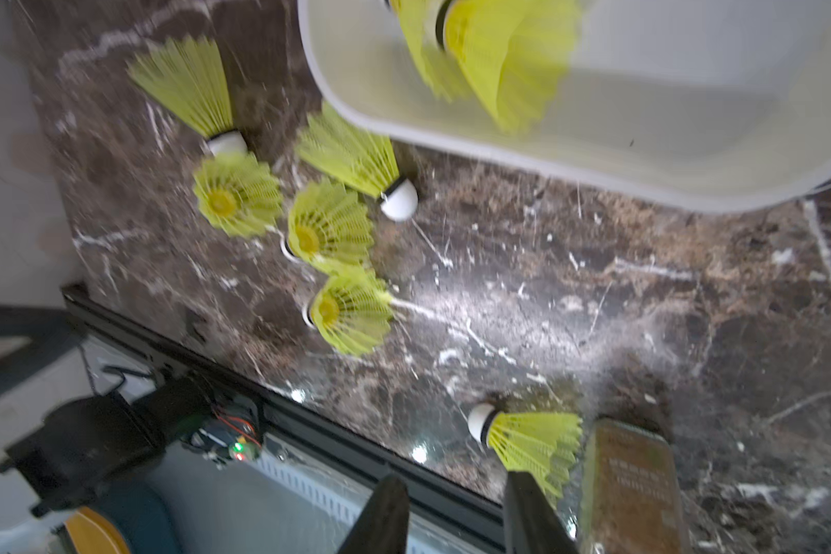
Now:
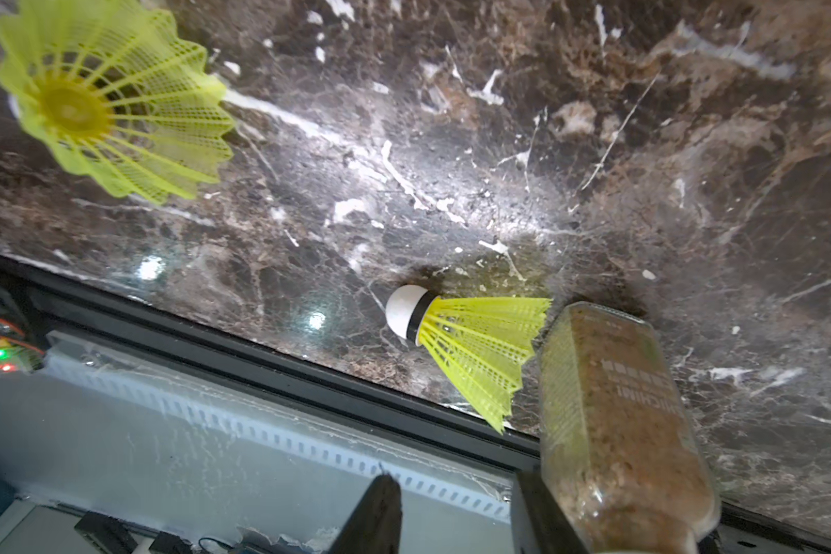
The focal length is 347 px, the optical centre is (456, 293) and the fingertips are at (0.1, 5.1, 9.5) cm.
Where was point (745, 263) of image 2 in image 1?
[720, 390]
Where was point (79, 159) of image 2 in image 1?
[328, 336]
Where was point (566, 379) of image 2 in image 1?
[587, 472]
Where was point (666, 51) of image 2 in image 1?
[612, 270]
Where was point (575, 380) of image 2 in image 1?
[592, 472]
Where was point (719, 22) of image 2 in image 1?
[636, 256]
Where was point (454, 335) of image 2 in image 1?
[510, 437]
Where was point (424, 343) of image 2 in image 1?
[492, 444]
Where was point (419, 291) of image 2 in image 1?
[488, 408]
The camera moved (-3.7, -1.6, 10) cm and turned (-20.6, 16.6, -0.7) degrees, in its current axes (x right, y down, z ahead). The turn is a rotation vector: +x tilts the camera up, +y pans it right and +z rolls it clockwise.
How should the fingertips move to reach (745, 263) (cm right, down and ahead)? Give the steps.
In image 1: (720, 390)
Lens distortion: small
Corrected for the turn = (720, 390) rotated by (20.6, -16.6, 0.7) degrees = (581, 259)
Shift in x = 581 − 745 = -164 px
Pixels from centre = 581 − 456 = 125 px
Depth = (focal length × move right − pixels from centre × move ahead) ÷ shift = (347 × (-3.7) − 125 × 10) ÷ (-164) = (-1283.9 − 1250) ÷ (-164) = -2533.9 ÷ (-164) = 15.5 cm
Right of the camera = (x − centre x) × depth ÷ focal length = (745 − 456) × 15.5 ÷ 347 = 12.9 cm
Down from the camera = (y − centre y) × depth ÷ focal length = (263 − 293) × 15.5 ÷ 347 = -1.3 cm
From the fingertips = (right, down, depth) − fingertips = (12.9, -1.3, 15.5) − (0.1, 5.1, 9.5) = (12.8, -6.4, 6.0) cm
Between the fingers? no
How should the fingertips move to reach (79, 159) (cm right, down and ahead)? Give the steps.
In image 1: (328, 336)
Lens distortion: small
Corrected for the turn = (328, 336) rotated by (20.6, -16.6, 0.7) degrees = (190, 202)
Shift in x = 190 − 79 = 111 px
Pixels from centre = 190 − 456 = -266 px
Depth = (focal length × move right − pixels from centre × move ahead) ÷ shift = (347 × (-3.7) − (-266) × 10) ÷ 111 = (-1283.9 − (-2660)) ÷ 111 = 1376.1 ÷ 111 = 12.4 cm
Right of the camera ≈ -13.5 cm
Down from the camera ≈ -4.5 cm
From the fingertips = (right, down, depth) − fingertips = (-13.5, -4.5, 12.4) − (0.1, 5.1, 9.5) = (-13.6, -9.6, 2.9) cm
Between the fingers? no
